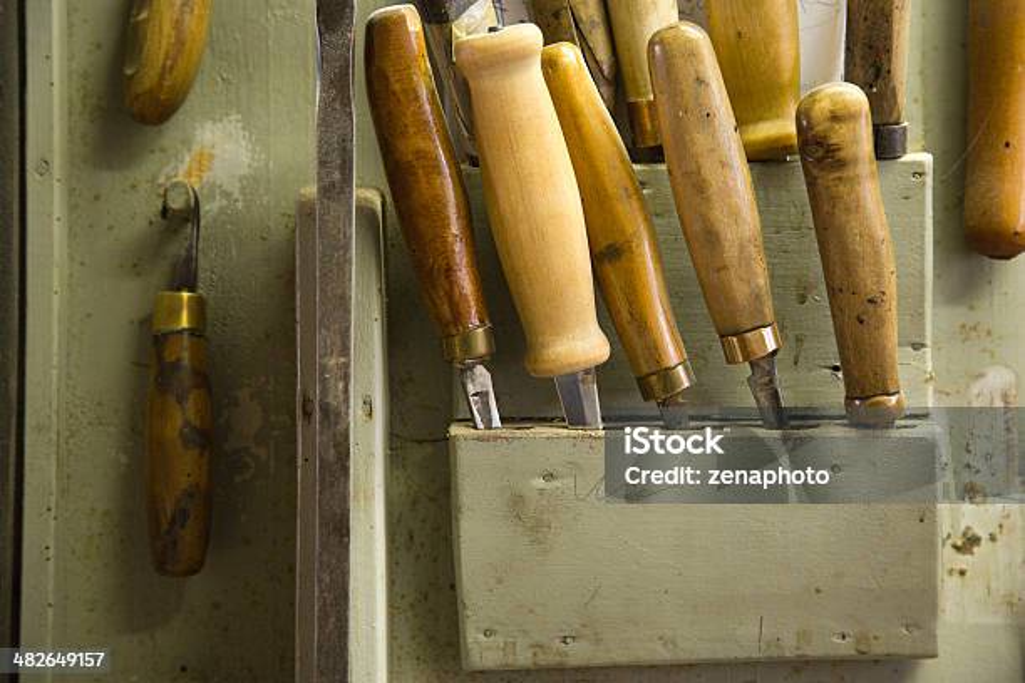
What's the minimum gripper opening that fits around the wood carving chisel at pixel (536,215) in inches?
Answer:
1.2
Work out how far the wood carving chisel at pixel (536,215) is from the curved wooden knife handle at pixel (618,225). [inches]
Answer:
1.3
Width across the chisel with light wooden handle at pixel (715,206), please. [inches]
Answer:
1.0
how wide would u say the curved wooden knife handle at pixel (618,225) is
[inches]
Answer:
0.9
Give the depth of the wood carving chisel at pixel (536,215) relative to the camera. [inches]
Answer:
21.0
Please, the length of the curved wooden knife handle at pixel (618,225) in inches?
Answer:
5.2
